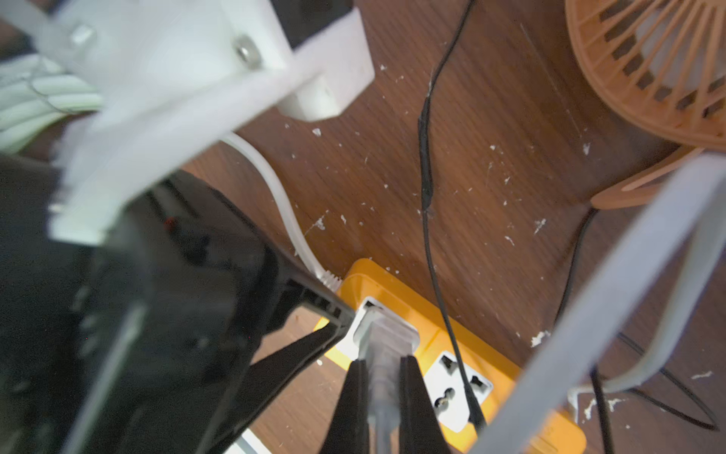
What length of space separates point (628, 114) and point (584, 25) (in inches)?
1.80

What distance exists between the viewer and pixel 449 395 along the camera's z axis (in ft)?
0.45

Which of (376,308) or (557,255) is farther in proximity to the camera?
(557,255)

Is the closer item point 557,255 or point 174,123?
point 174,123

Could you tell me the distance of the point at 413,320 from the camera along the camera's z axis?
131 mm

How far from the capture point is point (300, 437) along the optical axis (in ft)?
0.59

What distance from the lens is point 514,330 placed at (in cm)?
16.1

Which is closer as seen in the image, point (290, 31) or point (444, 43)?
point (290, 31)

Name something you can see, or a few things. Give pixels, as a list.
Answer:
- clear plug [382,333]

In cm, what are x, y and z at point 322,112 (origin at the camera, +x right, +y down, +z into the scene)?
(-1.5, -3.5, 8.1)

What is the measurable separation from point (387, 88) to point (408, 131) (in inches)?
1.05

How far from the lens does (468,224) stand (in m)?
0.16

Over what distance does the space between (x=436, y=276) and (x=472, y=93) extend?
0.10 meters

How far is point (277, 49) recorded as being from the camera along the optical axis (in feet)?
0.20

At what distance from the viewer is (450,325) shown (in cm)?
14.7

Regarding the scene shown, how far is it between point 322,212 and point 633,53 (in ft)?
0.55

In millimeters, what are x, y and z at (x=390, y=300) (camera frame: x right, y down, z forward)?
(11, 35, 130)

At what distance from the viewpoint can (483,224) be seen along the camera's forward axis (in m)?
0.16
